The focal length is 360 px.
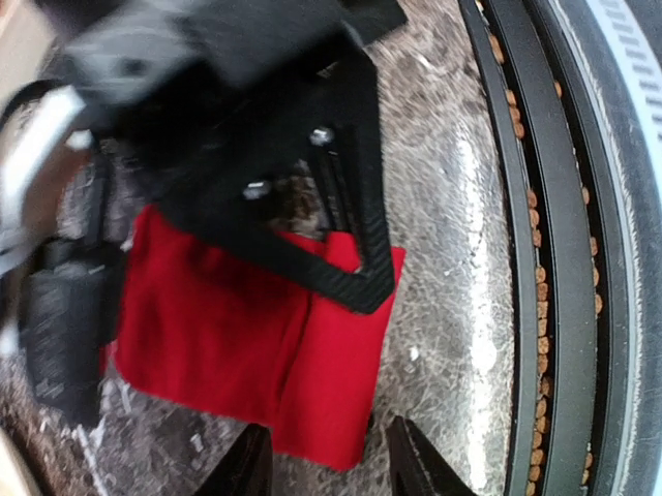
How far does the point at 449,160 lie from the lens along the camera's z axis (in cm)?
14.1

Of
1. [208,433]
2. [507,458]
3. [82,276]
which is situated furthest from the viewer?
[208,433]

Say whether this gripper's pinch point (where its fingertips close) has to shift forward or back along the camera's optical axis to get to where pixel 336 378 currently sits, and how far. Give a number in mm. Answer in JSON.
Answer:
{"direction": "forward", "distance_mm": 34}

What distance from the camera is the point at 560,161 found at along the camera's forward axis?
133 millimetres

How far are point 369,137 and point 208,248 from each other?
87mm

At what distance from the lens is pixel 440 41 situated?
0.497 feet

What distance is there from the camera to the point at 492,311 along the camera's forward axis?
129 millimetres

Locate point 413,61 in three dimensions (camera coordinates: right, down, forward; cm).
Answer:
(4.4, -9.1, 15.2)

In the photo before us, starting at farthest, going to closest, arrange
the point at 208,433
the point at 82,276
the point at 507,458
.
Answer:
the point at 208,433
the point at 507,458
the point at 82,276

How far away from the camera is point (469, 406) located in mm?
124

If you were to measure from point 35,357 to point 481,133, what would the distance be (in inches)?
6.97

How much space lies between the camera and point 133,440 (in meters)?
0.14

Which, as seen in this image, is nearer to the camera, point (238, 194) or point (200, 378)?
point (238, 194)

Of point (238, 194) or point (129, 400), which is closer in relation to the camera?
point (238, 194)

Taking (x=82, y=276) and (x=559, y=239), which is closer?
(x=82, y=276)

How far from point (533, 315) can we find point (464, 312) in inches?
1.18

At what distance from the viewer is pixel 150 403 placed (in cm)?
14.6

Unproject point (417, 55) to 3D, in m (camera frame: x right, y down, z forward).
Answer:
(0.046, -0.095, 0.152)

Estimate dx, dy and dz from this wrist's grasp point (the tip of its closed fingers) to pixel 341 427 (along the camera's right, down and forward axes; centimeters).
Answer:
(0.5, 1.4, 3.0)

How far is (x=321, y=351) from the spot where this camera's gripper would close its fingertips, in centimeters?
3.9

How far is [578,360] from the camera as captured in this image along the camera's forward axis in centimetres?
11.8

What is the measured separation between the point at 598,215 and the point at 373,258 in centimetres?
11.0

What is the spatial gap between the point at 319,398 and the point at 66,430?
0.16 m

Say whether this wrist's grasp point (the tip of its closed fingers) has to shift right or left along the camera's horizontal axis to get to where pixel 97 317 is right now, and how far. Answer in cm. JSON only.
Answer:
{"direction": "left", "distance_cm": 5.5}

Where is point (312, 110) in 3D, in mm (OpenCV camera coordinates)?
(-2, -33, 81)

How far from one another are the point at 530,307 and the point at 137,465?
0.20 m

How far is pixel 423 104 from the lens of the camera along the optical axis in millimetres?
147
